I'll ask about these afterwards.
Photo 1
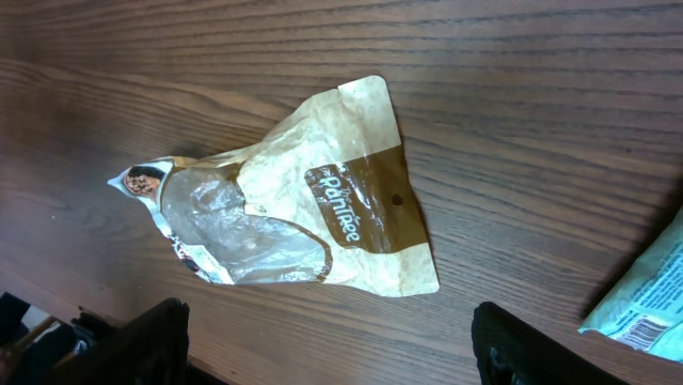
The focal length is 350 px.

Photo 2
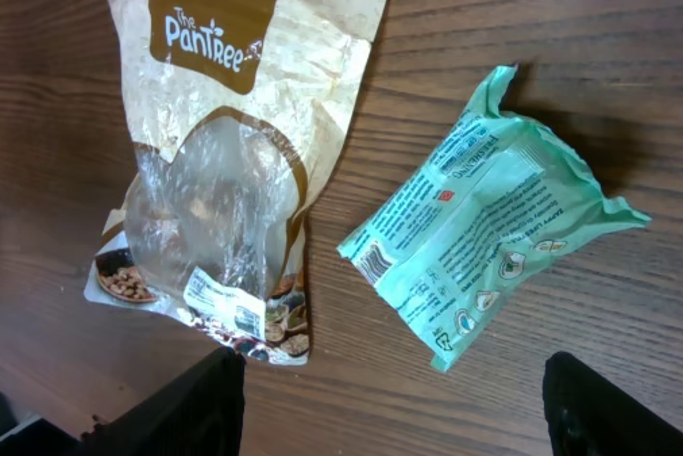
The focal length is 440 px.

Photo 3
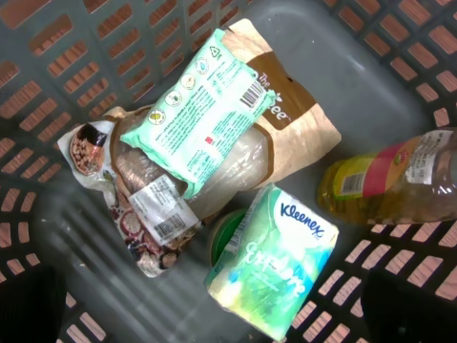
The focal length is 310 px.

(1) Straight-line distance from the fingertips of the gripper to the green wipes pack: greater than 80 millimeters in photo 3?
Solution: Yes.
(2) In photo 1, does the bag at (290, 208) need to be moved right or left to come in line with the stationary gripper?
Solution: Right.
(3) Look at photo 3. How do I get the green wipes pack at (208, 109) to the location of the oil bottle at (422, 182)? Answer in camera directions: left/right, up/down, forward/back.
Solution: Right 121 millimeters, down 56 millimeters, back 75 millimeters.
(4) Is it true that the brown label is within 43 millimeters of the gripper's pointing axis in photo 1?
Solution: Yes.
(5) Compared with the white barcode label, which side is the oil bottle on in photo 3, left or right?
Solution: Right.
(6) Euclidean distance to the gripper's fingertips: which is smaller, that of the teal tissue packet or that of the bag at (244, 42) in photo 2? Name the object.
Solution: The teal tissue packet.
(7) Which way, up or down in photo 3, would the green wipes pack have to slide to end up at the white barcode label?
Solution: Down.
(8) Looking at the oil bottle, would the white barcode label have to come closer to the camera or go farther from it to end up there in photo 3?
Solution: Closer.
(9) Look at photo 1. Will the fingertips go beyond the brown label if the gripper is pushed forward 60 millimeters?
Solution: No.
